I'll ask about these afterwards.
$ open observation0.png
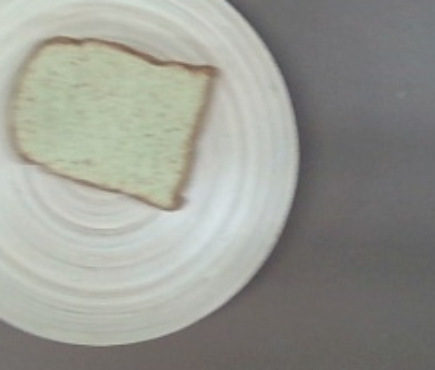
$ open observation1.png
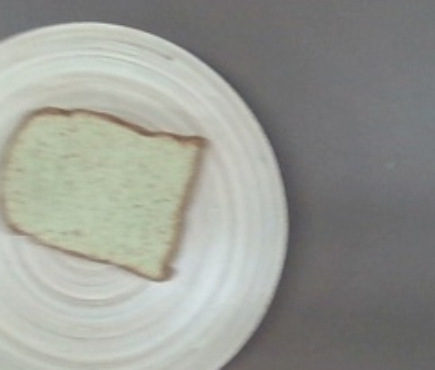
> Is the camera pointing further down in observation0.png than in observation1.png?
Yes.
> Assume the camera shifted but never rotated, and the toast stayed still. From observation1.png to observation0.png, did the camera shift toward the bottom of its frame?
Yes.
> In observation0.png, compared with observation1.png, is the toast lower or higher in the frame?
Higher.
